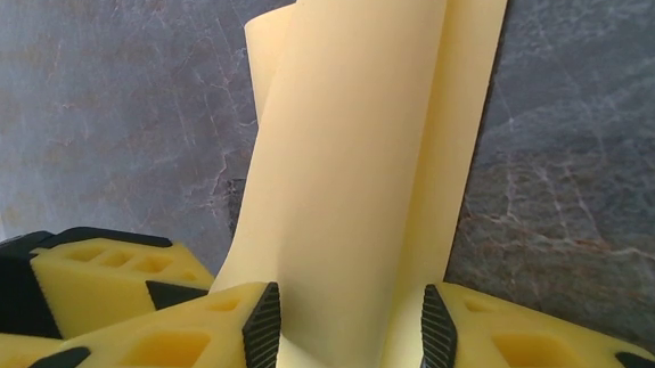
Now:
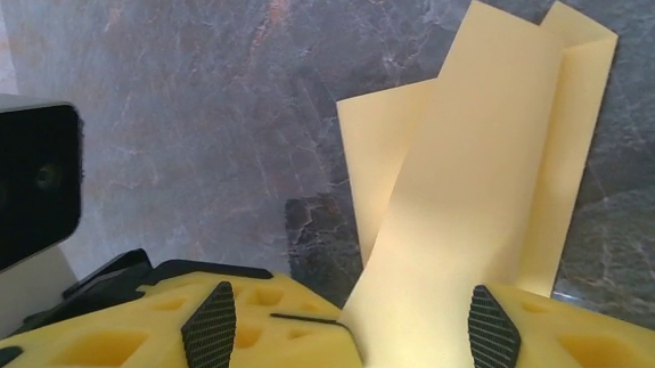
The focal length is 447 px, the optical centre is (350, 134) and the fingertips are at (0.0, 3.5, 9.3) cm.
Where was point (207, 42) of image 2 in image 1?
out of view
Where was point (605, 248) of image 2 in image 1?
[509, 179]
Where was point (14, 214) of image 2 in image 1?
out of view
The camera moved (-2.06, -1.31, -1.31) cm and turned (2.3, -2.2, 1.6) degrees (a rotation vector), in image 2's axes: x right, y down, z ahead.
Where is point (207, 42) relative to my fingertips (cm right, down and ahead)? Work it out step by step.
In image 1: out of view, so can't triangulate
Depth by eye ≈ 19.0 cm
Right of the camera = (x − centre x) × depth ÷ focal length = (207 − 350) × 19.0 ÷ 447 = -6.1 cm
Down from the camera = (y − centre y) × depth ÷ focal length = (42 − 134) × 19.0 ÷ 447 = -3.9 cm
From the fingertips = (right, down, depth) − fingertips = (-6.1, -3.9, 19.0) − (0.0, 3.5, 9.3) = (-6.1, -7.4, 9.7) cm
Between the fingers? no
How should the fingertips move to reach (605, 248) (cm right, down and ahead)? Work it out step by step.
In image 1: (509, 179)
Lens distortion: small
With the camera's turn undone = (509, 179) rotated by (-2.3, 2.2, -1.6) degrees = (531, 193)
Shift in x = 531 − 605 = -74 px
Pixels from centre = 531 − 350 = 181 px
Depth = (focal length × move right − pixels from centre × move ahead) ÷ shift = (447 × (-2.06) − 181 × (-1.31)) ÷ (-74) = (-920.82 − (-237.11)) ÷ (-74) = -683.71 ÷ (-74) = 9.2 cm
Right of the camera = (x − centre x) × depth ÷ focal length = (605 − 350) × 9.2 ÷ 447 = 5.2 cm
Down from the camera = (y − centre y) × depth ÷ focal length = (248 − 134) × 9.2 ÷ 447 = 2.3 cm
From the fingertips = (right, down, depth) − fingertips = (5.2, 2.3, 9.2) − (0.0, 3.5, 9.3) = (5.2, -1.2, -0.1) cm
Between the fingers? no
